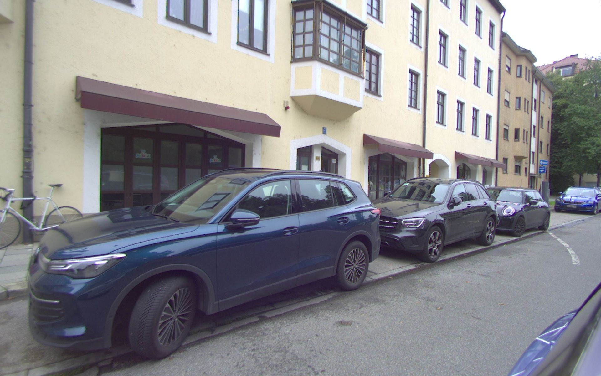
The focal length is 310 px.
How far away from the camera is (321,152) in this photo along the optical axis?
1184 centimetres

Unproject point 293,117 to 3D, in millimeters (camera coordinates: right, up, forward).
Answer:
(-107, 2178, 10469)

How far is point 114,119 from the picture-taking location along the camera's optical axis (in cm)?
696

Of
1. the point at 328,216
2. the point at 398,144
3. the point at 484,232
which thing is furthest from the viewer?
the point at 398,144

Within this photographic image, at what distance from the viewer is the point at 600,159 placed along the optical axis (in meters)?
35.2

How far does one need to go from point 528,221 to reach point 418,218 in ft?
19.9

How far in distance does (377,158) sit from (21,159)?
13.0m

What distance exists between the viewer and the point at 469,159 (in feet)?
68.5

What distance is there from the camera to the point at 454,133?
1924cm

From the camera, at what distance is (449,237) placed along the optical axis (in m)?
6.52

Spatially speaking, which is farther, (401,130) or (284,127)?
(401,130)

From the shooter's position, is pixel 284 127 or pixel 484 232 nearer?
pixel 484 232

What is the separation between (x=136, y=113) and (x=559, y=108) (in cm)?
5593

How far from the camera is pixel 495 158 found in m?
23.6

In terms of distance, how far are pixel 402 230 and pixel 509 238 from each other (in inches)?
188

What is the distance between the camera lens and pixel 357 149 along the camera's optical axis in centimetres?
1278

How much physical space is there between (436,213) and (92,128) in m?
7.33

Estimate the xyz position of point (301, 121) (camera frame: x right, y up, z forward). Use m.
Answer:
(0.18, 2.10, 10.72)

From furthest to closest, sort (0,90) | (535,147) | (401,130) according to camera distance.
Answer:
(535,147), (401,130), (0,90)

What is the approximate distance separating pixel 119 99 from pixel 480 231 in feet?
28.2

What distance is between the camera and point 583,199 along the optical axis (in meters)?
16.8

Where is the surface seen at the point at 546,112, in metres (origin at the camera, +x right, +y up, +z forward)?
(28.60, 7.88, 35.54)

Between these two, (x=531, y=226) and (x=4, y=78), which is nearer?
(x=4, y=78)
